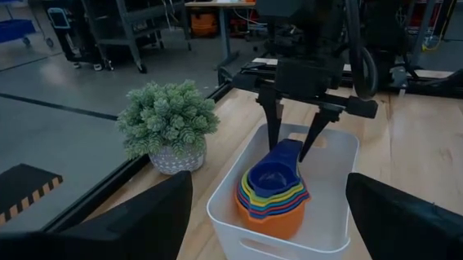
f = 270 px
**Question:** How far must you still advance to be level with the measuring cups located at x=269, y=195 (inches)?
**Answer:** approx. 5.6 in

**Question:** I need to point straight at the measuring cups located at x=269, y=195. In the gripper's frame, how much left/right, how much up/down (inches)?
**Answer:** right by 0.3 in, then down by 3.6 in

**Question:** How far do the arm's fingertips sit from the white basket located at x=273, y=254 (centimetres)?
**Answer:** approx. 16.2 cm

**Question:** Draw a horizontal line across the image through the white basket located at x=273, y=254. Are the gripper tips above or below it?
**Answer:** above

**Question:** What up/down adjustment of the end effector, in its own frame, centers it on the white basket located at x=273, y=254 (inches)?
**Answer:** down by 5.1 in

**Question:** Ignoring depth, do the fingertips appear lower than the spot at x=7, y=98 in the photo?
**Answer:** yes

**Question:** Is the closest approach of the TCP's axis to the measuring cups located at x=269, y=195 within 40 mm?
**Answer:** no

